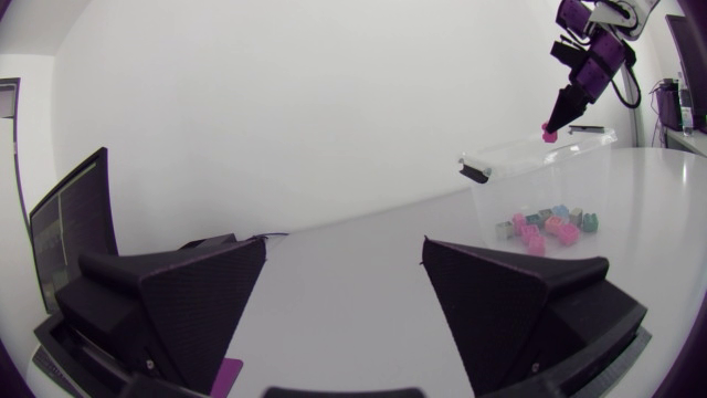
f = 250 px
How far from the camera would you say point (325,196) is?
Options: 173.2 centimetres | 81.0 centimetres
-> 81.0 centimetres
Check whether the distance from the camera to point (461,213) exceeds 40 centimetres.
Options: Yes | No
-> Yes
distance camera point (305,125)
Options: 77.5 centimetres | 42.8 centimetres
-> 77.5 centimetres
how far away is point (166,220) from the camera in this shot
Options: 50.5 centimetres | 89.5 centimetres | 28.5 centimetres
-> 89.5 centimetres
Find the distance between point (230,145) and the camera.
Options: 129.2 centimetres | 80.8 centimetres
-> 80.8 centimetres
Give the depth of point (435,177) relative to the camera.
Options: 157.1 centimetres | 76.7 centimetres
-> 76.7 centimetres
